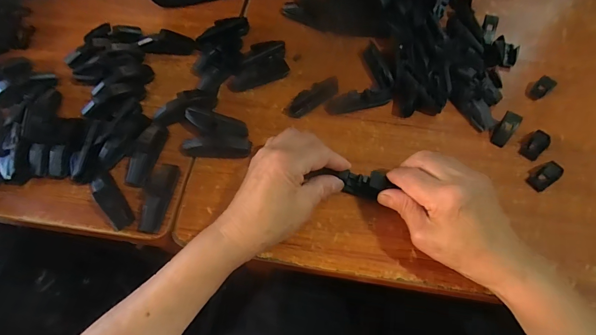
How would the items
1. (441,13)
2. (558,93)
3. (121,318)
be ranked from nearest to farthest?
(121,318) < (558,93) < (441,13)

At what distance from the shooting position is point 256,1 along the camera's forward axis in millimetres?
500

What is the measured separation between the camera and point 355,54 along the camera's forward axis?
446 mm

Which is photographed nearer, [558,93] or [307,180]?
[307,180]

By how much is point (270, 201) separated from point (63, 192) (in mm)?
234

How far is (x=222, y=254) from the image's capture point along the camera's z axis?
10.96 inches

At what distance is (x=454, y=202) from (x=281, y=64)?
263 mm

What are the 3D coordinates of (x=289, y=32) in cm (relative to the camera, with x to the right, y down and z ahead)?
(-1.1, -18.7, 46.8)

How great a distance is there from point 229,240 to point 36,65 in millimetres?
387

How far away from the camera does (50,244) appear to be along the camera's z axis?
25.99 inches

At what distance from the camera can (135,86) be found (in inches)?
16.67

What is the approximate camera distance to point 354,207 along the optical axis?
352 mm

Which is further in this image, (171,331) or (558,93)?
(558,93)

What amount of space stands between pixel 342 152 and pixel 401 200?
93 millimetres

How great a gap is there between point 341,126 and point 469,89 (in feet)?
0.54

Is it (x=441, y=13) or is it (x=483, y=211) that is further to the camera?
(x=441, y=13)

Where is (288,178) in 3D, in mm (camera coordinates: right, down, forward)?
(-8, 9, 289)

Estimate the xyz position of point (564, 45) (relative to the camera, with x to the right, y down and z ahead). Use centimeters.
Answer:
(36.4, -16.7, 46.0)

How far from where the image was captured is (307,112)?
403 millimetres

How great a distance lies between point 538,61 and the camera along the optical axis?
0.44 metres

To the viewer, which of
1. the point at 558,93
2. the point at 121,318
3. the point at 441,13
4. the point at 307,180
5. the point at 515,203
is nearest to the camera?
the point at 121,318

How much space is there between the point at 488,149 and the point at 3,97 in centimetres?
57.4

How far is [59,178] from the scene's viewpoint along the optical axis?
35.9 centimetres
